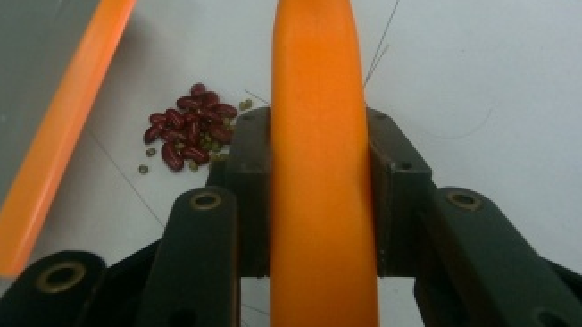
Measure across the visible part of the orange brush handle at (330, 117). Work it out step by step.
Actual span ≈ 2.2 cm
Opposite edges: (272, 119), (365, 116)
Span in the image = √((365 − 272)² + (119 − 116)²) = 93 px
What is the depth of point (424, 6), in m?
0.262
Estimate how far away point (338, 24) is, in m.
0.105
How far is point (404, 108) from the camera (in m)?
0.223
